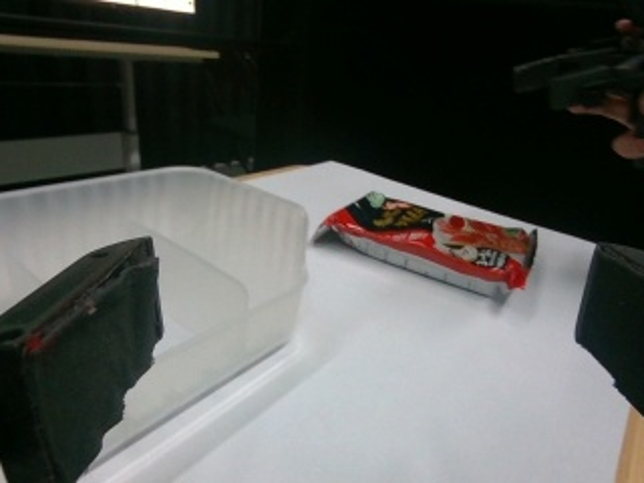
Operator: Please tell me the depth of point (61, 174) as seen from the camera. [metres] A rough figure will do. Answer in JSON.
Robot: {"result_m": 1.68}
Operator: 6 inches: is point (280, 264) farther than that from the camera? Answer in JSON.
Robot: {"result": true}
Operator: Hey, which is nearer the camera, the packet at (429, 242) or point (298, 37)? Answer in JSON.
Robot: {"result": "packet at (429, 242)"}
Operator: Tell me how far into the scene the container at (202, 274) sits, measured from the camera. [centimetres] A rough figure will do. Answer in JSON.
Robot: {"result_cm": 27}
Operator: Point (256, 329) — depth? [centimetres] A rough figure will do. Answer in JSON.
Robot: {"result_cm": 26}
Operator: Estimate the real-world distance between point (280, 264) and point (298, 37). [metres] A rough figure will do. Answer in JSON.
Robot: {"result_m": 1.41}
